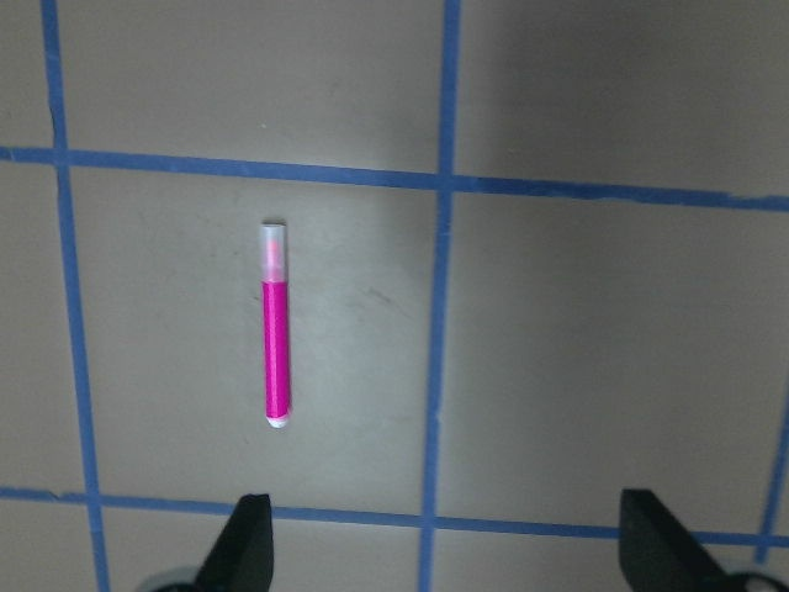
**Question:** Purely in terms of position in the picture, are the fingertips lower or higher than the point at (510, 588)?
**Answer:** Higher.

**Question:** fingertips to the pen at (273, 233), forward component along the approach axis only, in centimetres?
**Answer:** 21.4

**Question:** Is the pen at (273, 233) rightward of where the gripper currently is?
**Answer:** No.

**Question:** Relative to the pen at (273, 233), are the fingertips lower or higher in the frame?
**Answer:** Lower.

